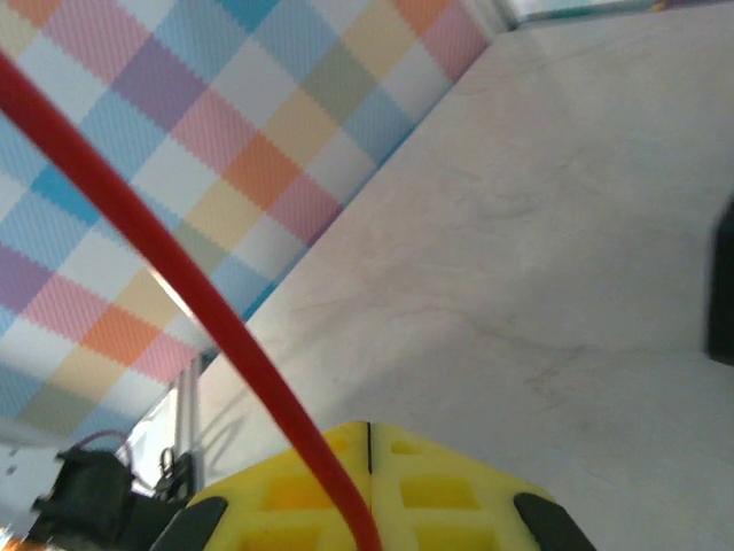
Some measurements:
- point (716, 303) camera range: 20.9 cm
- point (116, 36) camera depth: 55.8 cm
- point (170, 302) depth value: 72.0 cm
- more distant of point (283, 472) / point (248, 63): Point (248, 63)
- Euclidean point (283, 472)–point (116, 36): 65.9 cm
